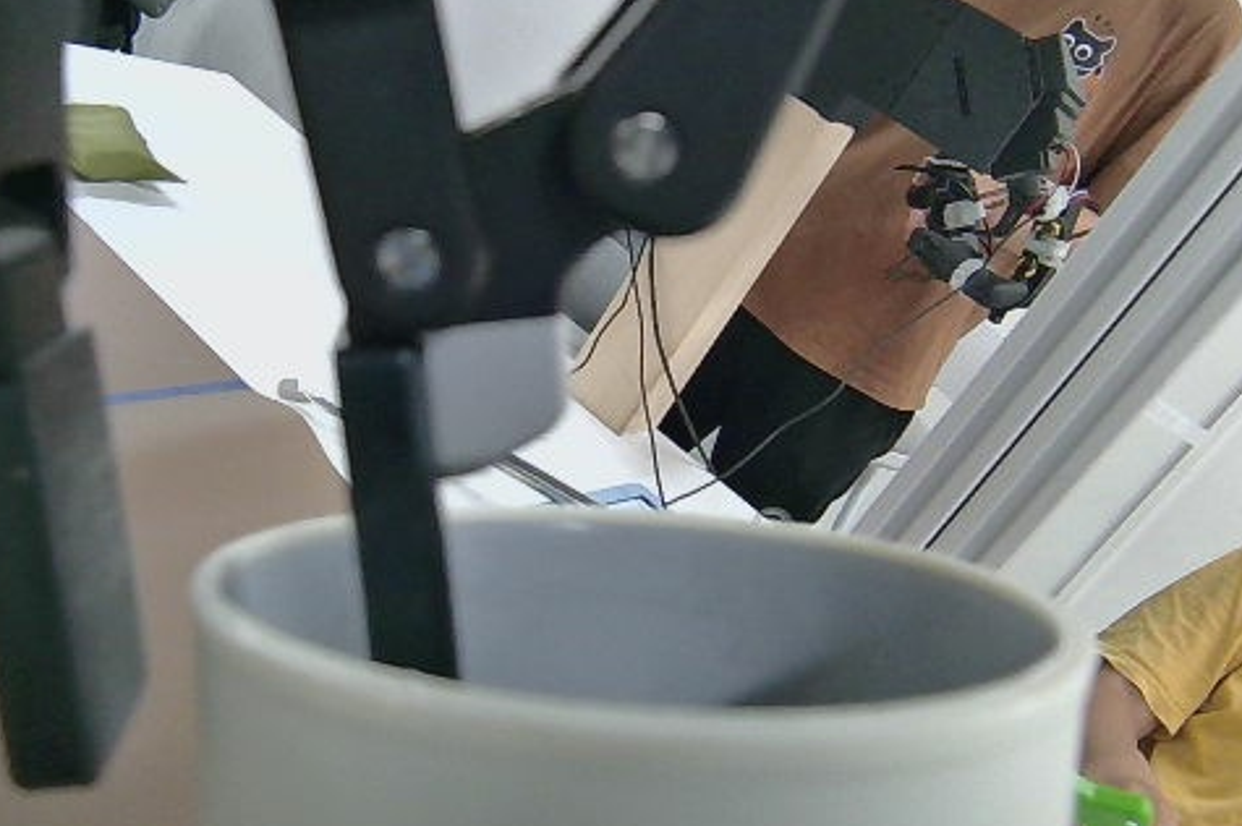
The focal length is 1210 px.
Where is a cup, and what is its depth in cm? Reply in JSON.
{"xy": [741, 772], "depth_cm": 9.1}
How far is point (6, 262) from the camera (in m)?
0.10
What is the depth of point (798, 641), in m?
0.16
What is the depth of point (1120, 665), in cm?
138.6
